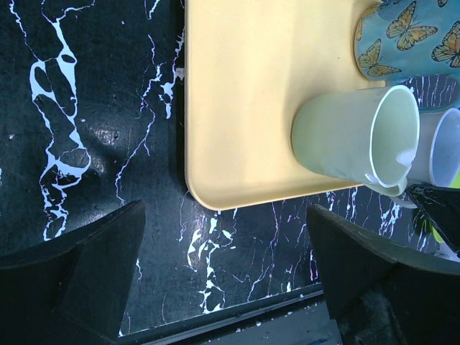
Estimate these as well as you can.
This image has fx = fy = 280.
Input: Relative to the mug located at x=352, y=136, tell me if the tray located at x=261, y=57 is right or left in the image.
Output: left
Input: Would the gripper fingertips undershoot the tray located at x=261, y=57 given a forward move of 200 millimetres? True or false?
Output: false
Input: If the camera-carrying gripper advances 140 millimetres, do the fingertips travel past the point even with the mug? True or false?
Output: true
